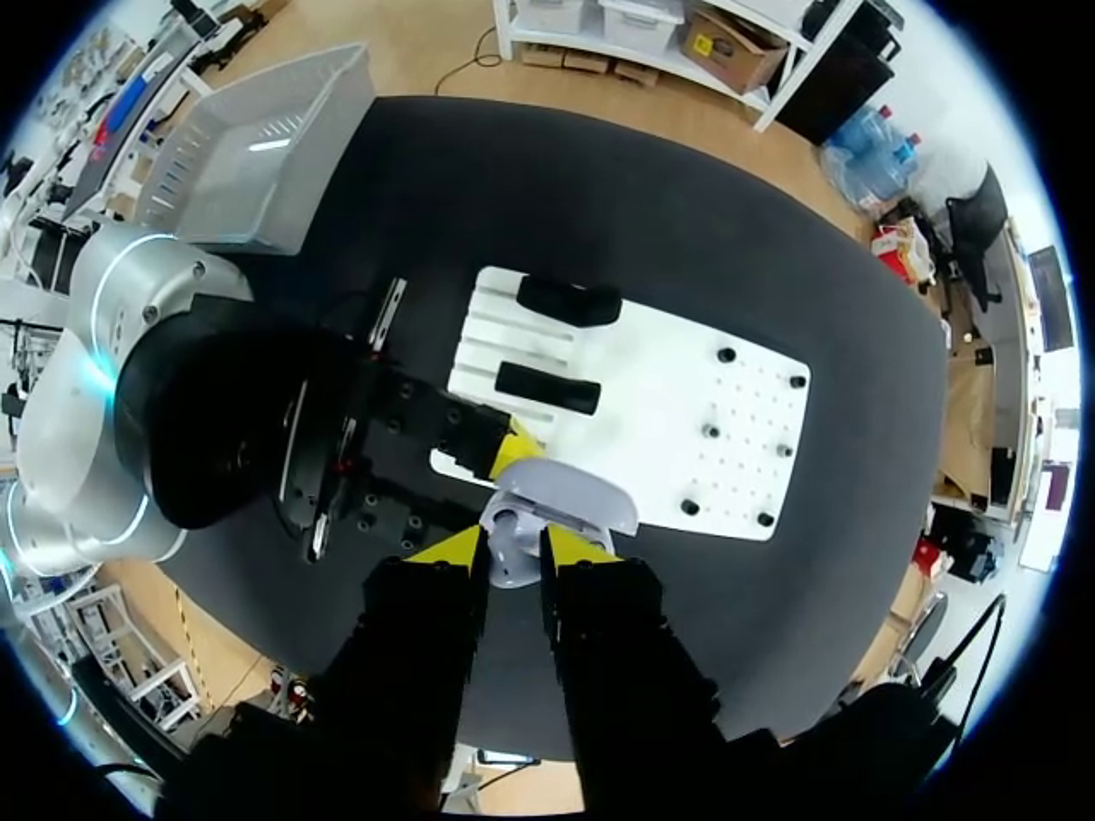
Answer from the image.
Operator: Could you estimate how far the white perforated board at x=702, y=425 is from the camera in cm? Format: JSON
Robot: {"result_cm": 25.1}
